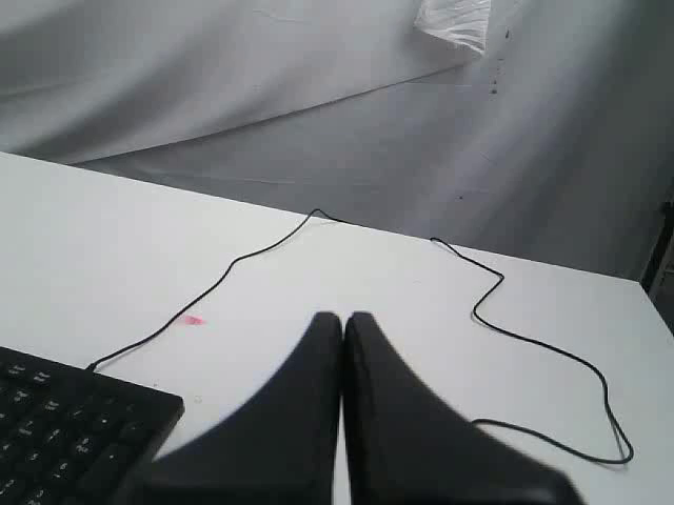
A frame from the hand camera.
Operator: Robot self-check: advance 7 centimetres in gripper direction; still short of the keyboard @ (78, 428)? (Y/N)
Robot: Y.
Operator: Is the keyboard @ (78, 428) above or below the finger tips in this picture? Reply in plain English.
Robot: In the picture, the keyboard @ (78, 428) is below the finger tips.
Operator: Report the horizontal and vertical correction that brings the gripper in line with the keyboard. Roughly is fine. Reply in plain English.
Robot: The end effector points straight at the keyboard after shifting 16 centimetres to the left and 15 centimetres down.
